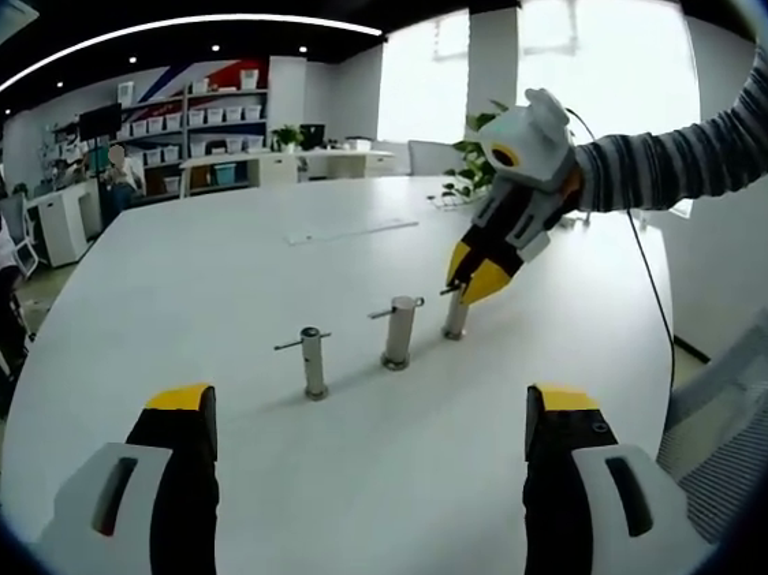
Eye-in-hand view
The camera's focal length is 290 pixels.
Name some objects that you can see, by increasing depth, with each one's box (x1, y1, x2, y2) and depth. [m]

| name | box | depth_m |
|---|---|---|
| green potted plant | [441, 100, 508, 202] | 0.790 |
| white desk | [180, 150, 394, 198] | 2.648 |
| green potted plant | [272, 126, 303, 153] | 3.053 |
| white storage bin | [148, 116, 164, 134] | 3.514 |
| white storage bin | [145, 148, 161, 167] | 3.714 |
| white storage bin | [189, 109, 205, 127] | 3.797 |
| white storage bin | [206, 108, 224, 124] | 3.923 |
| white storage bin | [241, 70, 260, 90] | 4.009 |
| white storage bin | [190, 141, 206, 158] | 4.062 |
| white storage bin | [224, 107, 242, 123] | 4.090 |
| blue storage bin | [213, 164, 236, 186] | 4.178 |
| white storage bin | [245, 105, 262, 122] | 4.264 |
| white storage bin | [225, 137, 243, 154] | 4.354 |
| white storage bin | [246, 137, 264, 153] | 4.512 |

